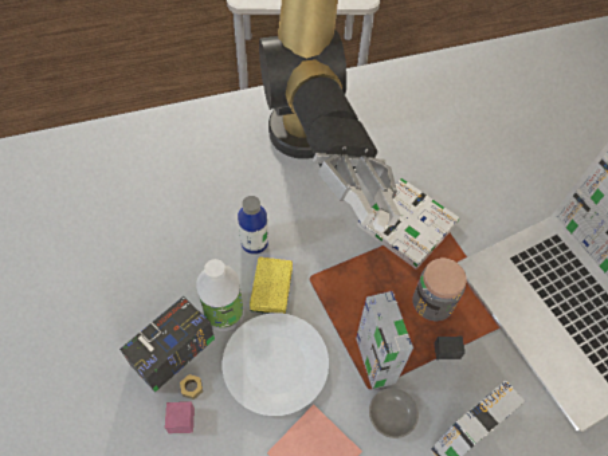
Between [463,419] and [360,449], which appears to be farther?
[360,449]

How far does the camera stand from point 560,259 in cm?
111.2

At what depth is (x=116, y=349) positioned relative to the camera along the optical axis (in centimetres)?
102.2

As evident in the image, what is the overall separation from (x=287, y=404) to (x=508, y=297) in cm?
42.4

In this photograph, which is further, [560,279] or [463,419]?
[560,279]

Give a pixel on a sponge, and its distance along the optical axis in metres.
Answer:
(271, 286), 1.057 metres

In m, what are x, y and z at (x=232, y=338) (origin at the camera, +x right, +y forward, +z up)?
(-0.117, 1.019, -0.182)

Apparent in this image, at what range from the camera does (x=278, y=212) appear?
1.169 m

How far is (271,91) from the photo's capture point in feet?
2.951

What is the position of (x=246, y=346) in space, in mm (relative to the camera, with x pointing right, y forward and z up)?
(-95, 1020, -196)

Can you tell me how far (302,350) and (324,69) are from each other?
1.487 ft

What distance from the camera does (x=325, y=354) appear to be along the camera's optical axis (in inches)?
39.68

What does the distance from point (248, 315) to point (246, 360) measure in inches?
3.16

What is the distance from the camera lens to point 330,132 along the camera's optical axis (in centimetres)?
80.4

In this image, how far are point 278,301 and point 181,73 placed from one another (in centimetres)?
143.0

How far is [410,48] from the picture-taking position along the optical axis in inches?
91.80

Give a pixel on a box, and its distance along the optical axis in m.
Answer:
(477, 424), 0.803 m

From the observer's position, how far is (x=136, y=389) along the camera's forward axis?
0.987m

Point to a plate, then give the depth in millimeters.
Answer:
[275, 364], 1010 millimeters
